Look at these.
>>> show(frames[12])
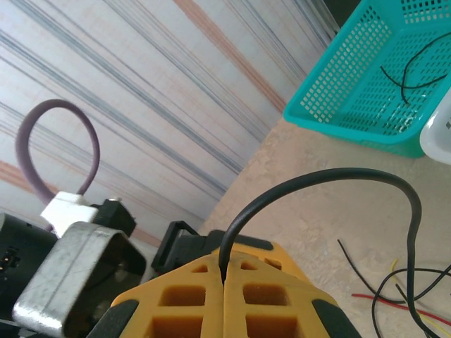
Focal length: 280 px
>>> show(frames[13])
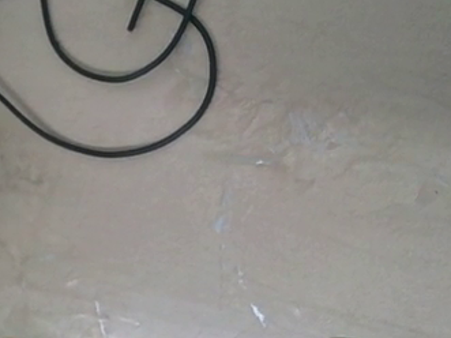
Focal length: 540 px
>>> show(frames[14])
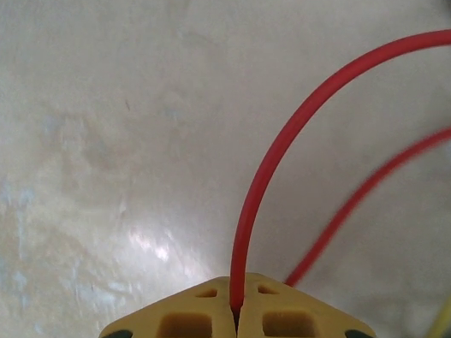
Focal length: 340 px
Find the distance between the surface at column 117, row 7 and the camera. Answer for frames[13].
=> Maybe 0.267 meters.
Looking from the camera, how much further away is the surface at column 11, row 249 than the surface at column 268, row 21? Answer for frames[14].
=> The surface at column 11, row 249 is 0.031 meters farther back.
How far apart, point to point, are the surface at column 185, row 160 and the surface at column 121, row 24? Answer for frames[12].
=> Around 0.343 meters.
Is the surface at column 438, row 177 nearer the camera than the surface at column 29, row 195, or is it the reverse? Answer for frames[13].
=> The surface at column 438, row 177.
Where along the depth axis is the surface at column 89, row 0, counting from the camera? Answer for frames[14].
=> Its depth is about 0.108 meters.
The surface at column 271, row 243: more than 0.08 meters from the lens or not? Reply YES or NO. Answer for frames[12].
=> YES
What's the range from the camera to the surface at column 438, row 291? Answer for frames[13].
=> Depth: 0.231 meters.
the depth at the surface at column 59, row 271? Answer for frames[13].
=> 0.273 meters from the camera.
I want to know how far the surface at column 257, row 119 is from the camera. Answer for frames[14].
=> The surface at column 257, row 119 sits about 0.102 meters away.
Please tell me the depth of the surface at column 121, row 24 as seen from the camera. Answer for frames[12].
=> Its depth is about 0.582 meters.
